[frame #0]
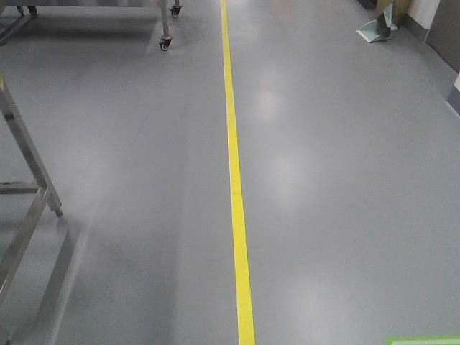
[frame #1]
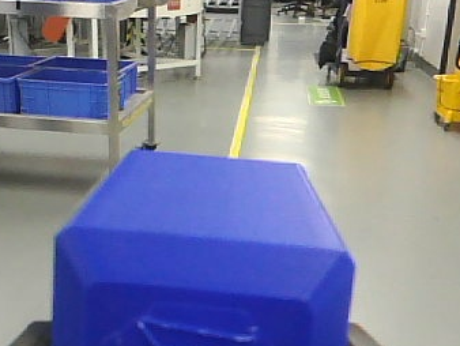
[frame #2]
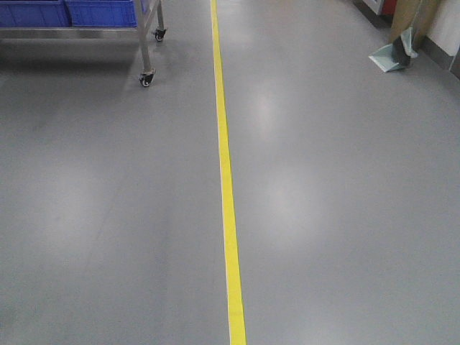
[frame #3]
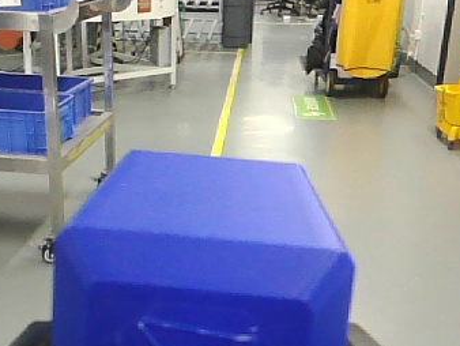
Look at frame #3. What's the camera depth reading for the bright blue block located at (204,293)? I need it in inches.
3.8 in
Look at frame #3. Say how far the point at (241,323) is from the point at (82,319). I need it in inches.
0.9 in
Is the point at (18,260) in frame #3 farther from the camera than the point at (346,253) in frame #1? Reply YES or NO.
YES
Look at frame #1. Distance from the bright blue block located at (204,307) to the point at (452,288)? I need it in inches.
98.1 in
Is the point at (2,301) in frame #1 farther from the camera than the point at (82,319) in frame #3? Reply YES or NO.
YES
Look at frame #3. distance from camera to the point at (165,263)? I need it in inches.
4.0 in
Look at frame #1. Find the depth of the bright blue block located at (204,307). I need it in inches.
3.9 in
